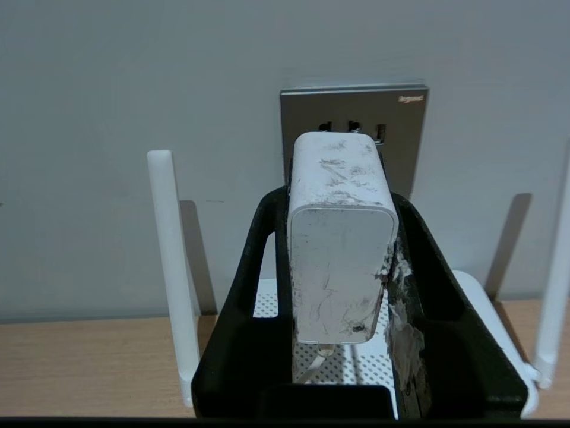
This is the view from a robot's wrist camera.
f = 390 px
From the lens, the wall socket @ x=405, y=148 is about 25.3 cm away.
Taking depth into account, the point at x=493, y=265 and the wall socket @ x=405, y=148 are 14.9 cm apart.
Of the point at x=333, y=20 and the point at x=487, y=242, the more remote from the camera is the point at x=487, y=242.
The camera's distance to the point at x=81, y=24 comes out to 21.8 cm.
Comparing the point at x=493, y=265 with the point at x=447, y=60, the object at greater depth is the point at x=493, y=265.
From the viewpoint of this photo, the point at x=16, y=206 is 27.9 cm away.
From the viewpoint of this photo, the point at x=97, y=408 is 28.4 cm away.
